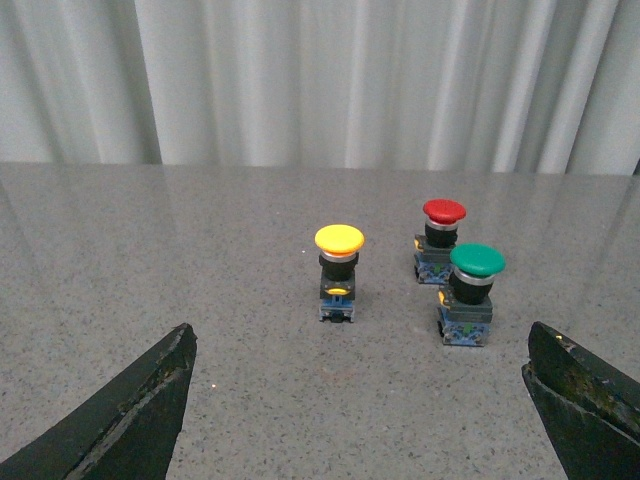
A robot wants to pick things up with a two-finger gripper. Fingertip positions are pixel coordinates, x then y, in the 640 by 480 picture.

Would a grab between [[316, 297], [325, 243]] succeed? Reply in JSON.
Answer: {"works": true}

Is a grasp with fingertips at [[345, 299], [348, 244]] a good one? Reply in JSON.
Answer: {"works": true}

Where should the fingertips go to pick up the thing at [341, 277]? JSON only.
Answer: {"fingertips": [[301, 268], [375, 271]]}

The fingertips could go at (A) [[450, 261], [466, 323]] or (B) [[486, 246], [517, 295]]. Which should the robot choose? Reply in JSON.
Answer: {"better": "A", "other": "slips"}

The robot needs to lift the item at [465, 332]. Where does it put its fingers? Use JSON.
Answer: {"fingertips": [[429, 280], [511, 300]]}

